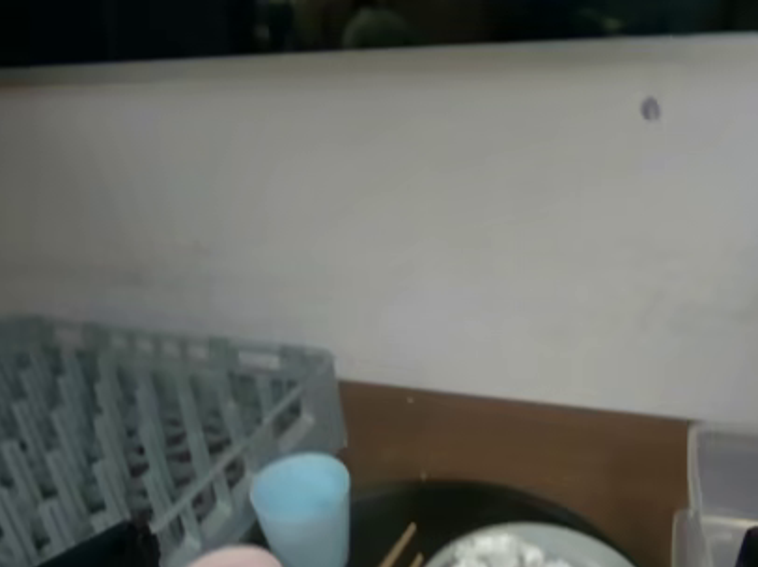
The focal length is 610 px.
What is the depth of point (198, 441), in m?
0.65
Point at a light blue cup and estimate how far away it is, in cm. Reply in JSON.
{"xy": [301, 485], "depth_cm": 49.1}
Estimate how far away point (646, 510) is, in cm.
55.7
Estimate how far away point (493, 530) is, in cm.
50.0
